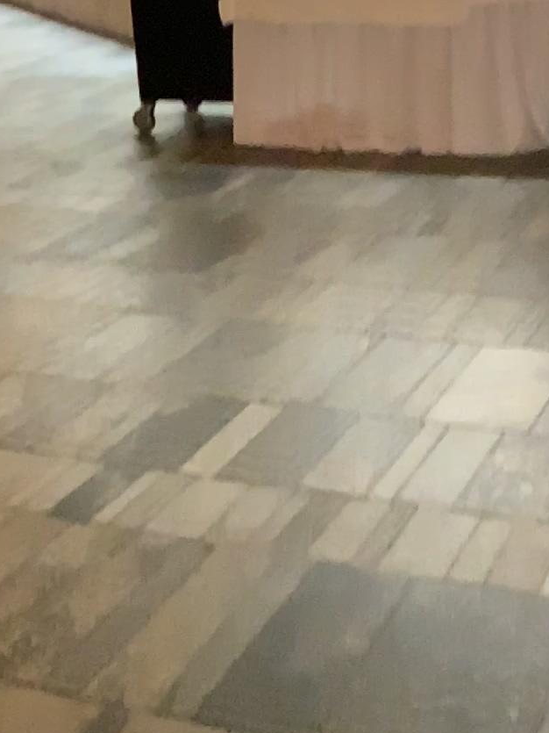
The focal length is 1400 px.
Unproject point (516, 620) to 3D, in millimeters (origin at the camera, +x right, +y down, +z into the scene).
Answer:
(468, 490, 2685)

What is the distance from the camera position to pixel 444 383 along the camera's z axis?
3.85 m

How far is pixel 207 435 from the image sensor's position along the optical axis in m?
3.61

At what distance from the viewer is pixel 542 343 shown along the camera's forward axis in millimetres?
4094

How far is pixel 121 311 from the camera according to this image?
4578mm

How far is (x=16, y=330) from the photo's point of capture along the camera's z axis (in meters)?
4.44

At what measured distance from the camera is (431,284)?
4.68 metres

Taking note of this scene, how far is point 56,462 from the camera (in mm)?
3496

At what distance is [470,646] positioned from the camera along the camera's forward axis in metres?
2.61

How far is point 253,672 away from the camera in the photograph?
8.44ft
